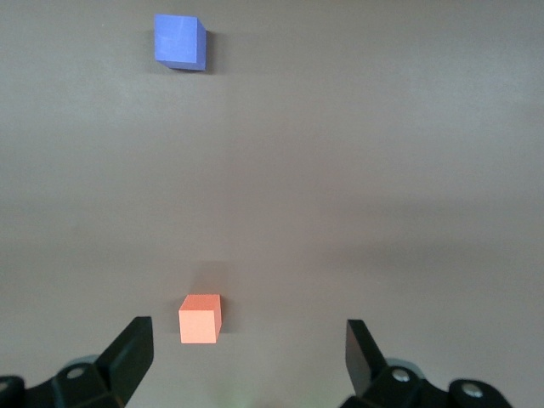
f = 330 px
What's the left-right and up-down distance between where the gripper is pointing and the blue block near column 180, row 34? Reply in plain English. Correction is 0.117 m left and 0.263 m up.
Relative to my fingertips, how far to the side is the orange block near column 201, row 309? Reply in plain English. That's 0.110 m left.
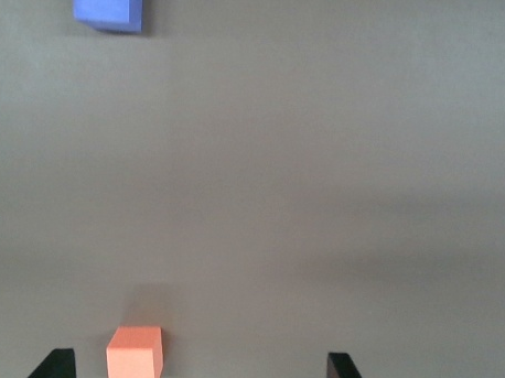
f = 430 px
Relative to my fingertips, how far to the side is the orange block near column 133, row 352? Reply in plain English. That's 0.113 m left.
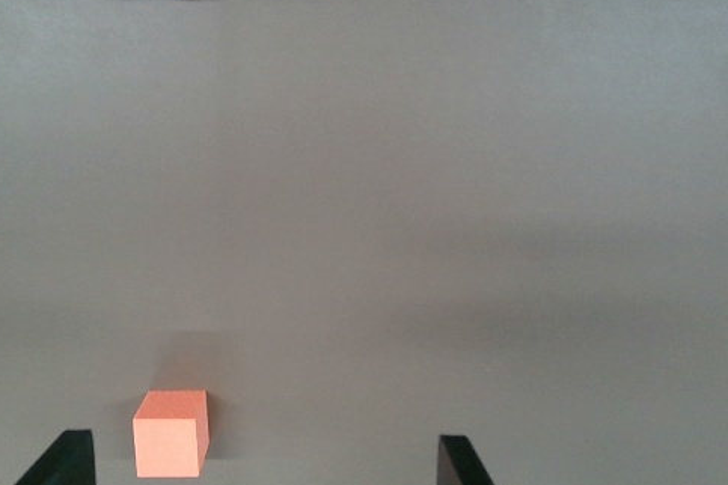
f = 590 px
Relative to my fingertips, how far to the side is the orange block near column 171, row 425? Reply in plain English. That's 0.118 m left.
